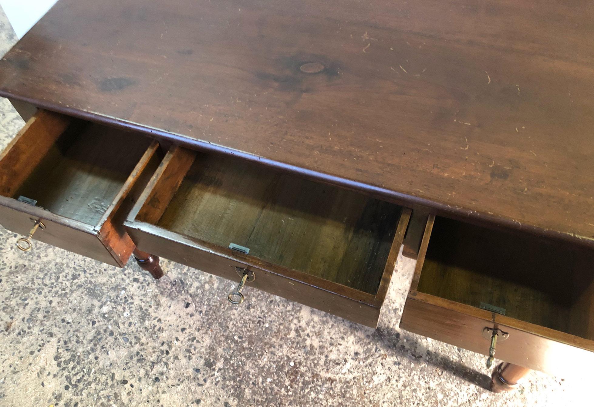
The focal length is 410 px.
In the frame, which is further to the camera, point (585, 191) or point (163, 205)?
point (163, 205)

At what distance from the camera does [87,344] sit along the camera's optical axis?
3.56ft

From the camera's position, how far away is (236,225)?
34.4 inches

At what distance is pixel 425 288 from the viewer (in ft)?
2.68

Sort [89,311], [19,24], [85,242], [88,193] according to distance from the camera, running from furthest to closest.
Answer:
1. [19,24]
2. [89,311]
3. [88,193]
4. [85,242]

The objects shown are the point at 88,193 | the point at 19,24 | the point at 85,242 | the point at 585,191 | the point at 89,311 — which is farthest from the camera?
the point at 19,24

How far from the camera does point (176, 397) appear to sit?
1.02 metres

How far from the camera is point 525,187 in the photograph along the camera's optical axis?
64cm

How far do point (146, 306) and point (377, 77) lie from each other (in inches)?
34.0

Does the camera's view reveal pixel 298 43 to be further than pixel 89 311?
No

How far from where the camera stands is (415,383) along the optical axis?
1035mm

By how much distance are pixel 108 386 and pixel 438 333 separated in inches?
32.2

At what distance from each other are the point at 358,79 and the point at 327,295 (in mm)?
405

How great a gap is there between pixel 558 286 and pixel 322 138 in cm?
54

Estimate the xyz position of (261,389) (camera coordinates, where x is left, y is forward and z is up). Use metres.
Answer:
(0.09, 1.04, -0.47)

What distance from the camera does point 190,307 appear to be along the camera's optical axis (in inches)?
45.3

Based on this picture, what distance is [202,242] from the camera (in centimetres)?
70

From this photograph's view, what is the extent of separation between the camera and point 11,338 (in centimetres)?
109

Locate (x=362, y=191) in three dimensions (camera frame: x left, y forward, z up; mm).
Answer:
(-107, 675, 19)

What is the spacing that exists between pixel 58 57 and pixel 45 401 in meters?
0.82

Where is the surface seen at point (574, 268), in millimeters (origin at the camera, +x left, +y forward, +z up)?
(-542, 802, -127)

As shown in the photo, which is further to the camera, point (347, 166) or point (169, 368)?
point (169, 368)

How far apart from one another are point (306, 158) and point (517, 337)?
0.43 meters
